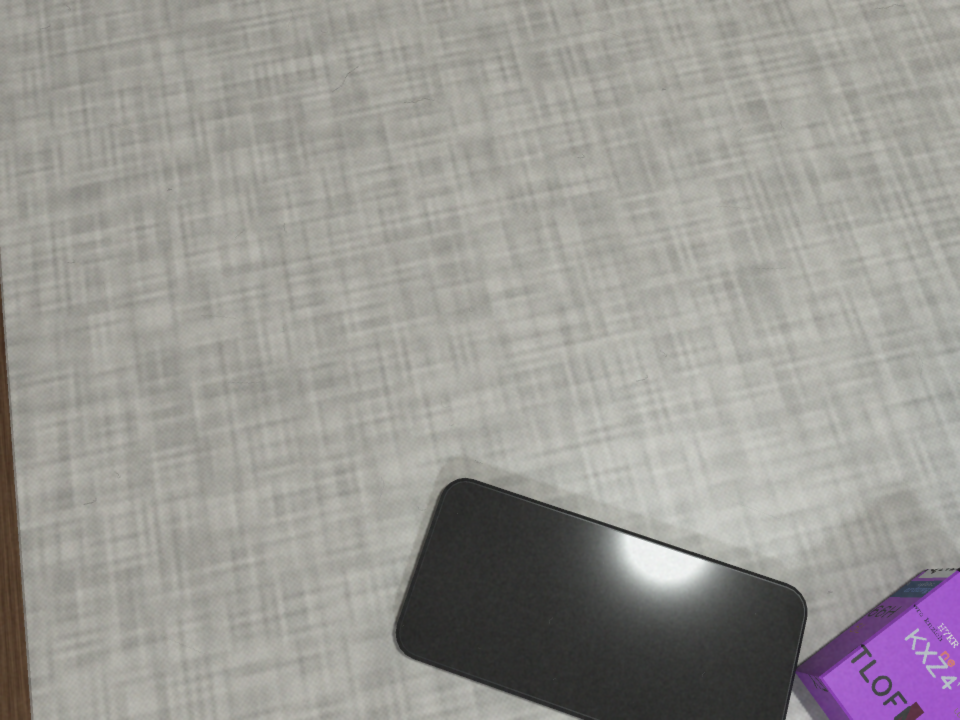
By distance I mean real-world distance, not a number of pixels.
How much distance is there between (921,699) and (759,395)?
0.125 metres

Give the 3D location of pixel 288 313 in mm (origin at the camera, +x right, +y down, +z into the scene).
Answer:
(-84, -20, 355)

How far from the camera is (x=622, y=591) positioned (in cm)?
31.5

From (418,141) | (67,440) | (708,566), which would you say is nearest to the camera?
(708,566)

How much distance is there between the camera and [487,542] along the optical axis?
320 mm

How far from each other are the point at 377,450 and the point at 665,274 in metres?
0.147

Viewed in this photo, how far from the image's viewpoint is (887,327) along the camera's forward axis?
0.352m

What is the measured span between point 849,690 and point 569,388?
15.2cm

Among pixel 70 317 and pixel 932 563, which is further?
pixel 70 317

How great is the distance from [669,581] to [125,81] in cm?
33.5

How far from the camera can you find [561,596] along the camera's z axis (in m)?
0.314

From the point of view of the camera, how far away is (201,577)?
32.5cm

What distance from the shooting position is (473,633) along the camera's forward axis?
31.1 centimetres

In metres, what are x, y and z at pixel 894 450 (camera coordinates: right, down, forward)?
(0.172, 0.038, 0.338)

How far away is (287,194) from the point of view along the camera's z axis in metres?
0.371

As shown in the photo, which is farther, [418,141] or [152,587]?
[418,141]

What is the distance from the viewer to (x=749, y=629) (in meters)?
0.311

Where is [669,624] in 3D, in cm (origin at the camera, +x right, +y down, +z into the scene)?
(7.3, 10.1, 31.1)

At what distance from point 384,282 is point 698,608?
18.7cm

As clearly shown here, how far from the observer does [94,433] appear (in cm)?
34.1

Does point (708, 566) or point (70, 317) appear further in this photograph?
point (70, 317)

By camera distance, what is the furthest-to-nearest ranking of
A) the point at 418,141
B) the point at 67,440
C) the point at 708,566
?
the point at 418,141 → the point at 67,440 → the point at 708,566

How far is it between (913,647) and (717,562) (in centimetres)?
7.2
